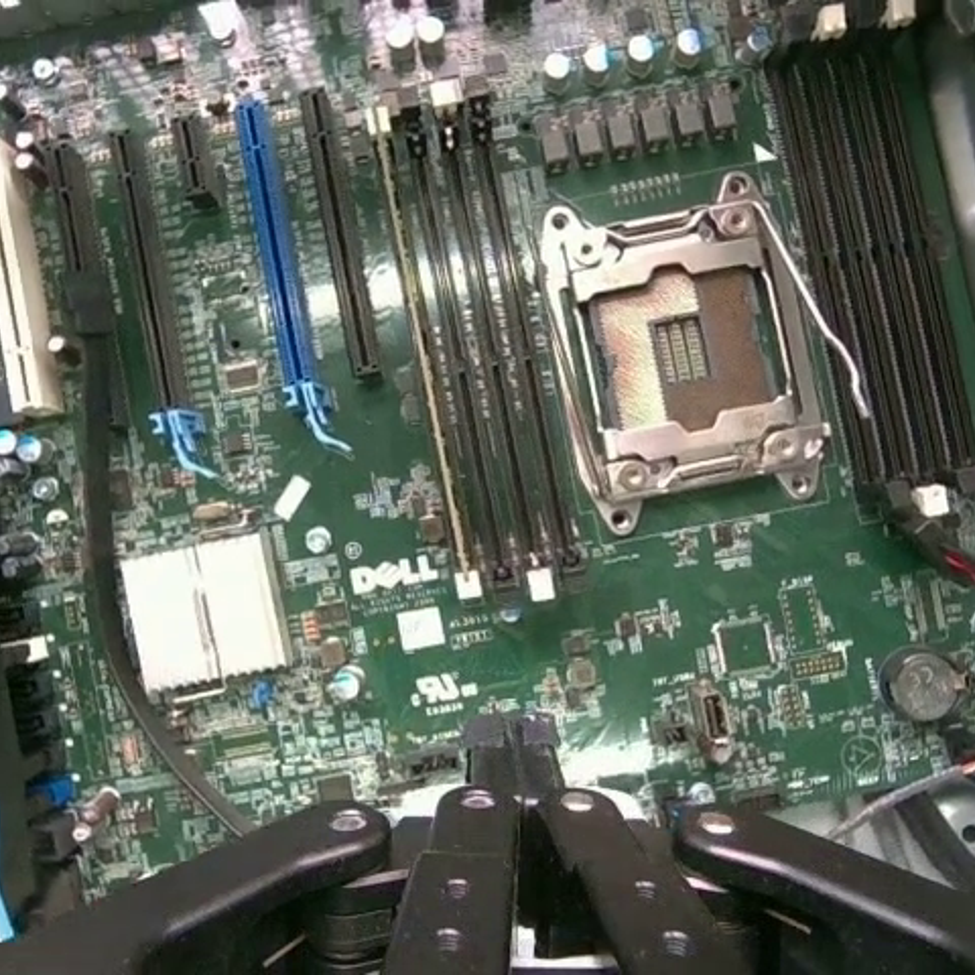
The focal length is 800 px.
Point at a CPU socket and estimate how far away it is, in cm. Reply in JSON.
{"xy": [687, 391], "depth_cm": 24.3}
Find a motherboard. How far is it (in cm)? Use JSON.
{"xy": [510, 411], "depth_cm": 24.3}
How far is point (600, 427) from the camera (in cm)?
24.2
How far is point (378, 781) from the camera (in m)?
0.247
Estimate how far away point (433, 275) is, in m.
0.247
